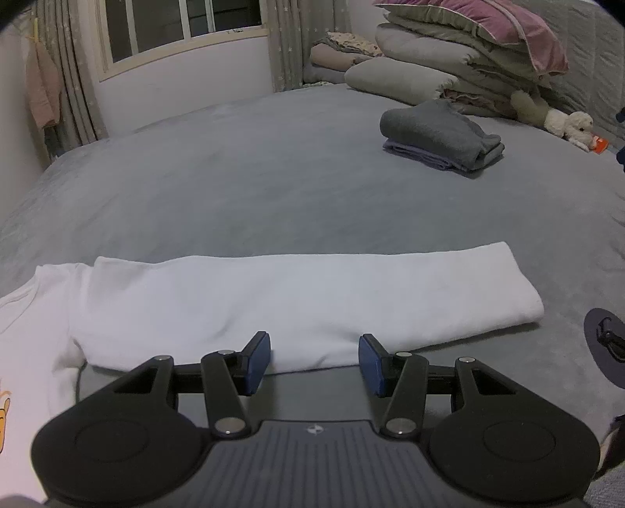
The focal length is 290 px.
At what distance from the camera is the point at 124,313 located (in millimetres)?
189

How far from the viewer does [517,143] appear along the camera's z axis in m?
0.51

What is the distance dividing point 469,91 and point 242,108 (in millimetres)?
760

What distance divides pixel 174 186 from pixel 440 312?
0.40 metres

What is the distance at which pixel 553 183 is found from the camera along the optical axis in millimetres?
345

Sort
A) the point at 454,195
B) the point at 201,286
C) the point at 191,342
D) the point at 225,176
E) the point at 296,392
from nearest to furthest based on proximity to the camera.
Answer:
1. the point at 296,392
2. the point at 191,342
3. the point at 201,286
4. the point at 454,195
5. the point at 225,176

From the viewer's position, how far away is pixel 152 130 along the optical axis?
0.85m

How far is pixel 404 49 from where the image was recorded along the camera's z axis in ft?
2.55

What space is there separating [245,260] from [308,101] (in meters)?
0.84

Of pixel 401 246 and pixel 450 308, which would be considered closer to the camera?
pixel 450 308

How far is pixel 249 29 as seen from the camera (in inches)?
66.02

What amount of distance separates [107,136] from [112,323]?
2.30m

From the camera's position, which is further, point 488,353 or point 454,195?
point 454,195

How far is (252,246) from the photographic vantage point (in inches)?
10.08

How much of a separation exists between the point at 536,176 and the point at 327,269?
1.384 ft

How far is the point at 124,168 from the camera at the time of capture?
0.54m

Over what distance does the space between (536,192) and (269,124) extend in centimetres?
58.6

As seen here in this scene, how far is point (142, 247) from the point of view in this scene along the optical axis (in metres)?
0.27

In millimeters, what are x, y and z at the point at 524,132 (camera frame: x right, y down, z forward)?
(597, -396, 590)

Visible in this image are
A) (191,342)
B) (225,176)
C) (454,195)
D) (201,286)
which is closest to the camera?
(191,342)

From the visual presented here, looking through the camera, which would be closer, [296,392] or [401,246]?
[296,392]

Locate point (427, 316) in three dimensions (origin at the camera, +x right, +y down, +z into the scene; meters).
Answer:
(0.073, 0.029, 0.176)

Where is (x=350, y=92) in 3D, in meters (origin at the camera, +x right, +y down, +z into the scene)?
(0.145, -0.714, 0.990)
